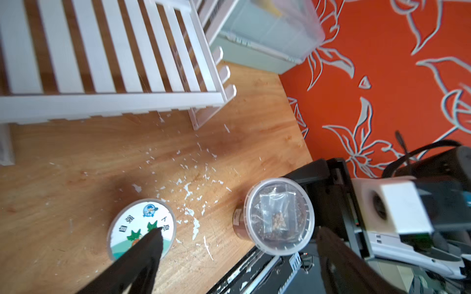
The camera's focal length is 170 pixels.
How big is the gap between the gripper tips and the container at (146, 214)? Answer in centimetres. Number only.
19.1
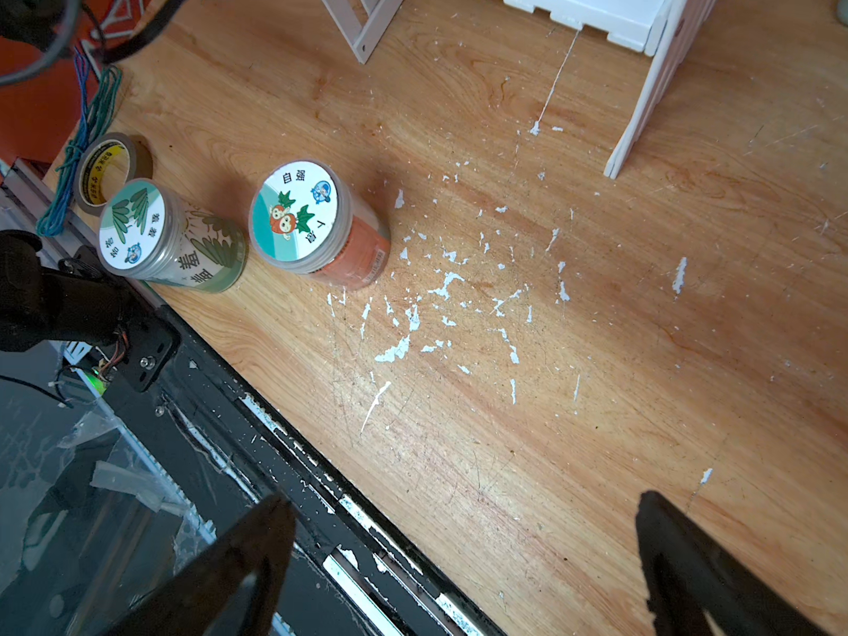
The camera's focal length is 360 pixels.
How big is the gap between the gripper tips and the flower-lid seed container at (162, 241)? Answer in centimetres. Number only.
34.7
